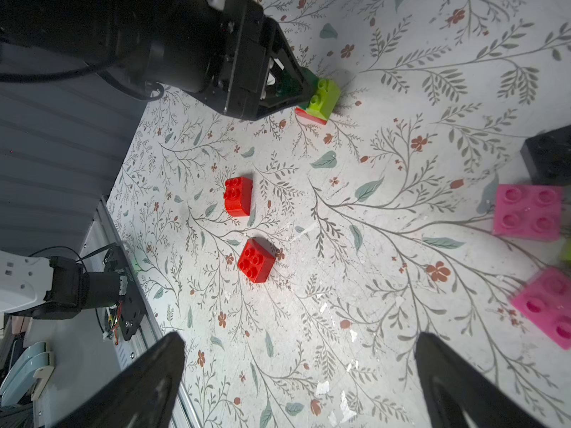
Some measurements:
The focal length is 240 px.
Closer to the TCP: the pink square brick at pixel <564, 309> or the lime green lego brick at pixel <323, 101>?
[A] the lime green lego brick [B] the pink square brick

[B]

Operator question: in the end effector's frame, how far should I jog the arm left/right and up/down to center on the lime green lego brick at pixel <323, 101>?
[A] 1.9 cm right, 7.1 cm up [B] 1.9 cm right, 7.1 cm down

[A]

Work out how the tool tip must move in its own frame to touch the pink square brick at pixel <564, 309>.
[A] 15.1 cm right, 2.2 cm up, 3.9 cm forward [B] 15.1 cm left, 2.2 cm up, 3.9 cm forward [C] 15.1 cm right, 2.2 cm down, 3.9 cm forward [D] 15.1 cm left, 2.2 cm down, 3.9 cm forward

[C]

